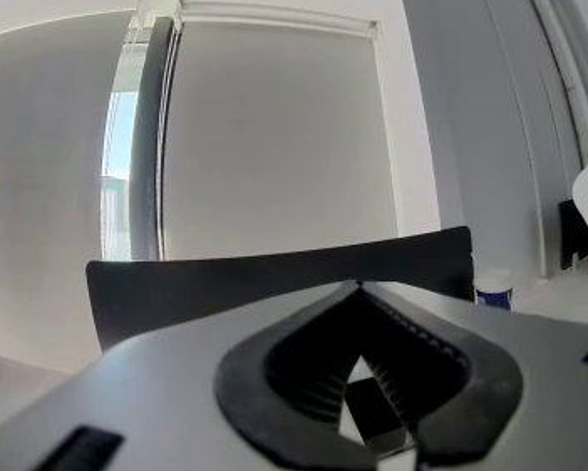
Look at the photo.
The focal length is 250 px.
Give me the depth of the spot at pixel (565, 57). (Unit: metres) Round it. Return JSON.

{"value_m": 0.62}

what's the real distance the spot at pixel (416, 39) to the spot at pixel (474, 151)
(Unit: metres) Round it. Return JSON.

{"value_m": 0.41}

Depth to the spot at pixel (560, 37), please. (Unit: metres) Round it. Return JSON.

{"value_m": 0.59}

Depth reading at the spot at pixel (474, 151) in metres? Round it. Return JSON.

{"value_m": 0.61}

